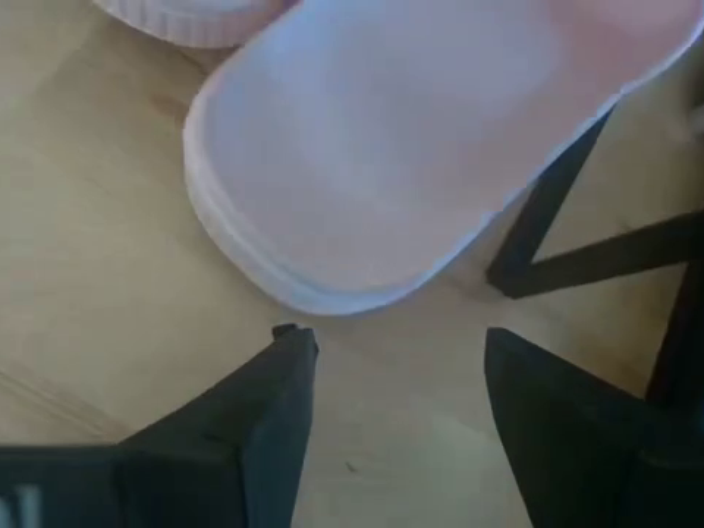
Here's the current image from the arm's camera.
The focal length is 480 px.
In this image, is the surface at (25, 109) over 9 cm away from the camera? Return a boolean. True
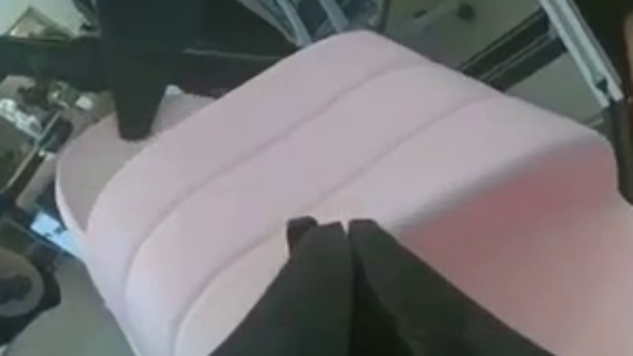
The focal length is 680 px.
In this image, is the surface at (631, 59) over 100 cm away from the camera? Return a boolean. False
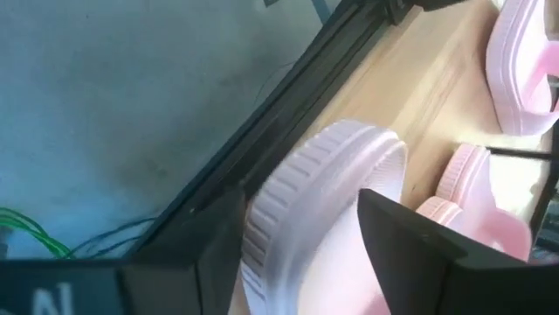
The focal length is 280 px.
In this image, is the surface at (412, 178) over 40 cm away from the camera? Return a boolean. False
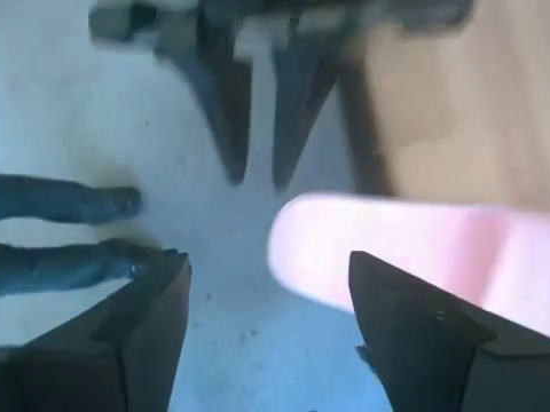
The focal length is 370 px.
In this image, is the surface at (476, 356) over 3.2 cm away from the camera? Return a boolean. True
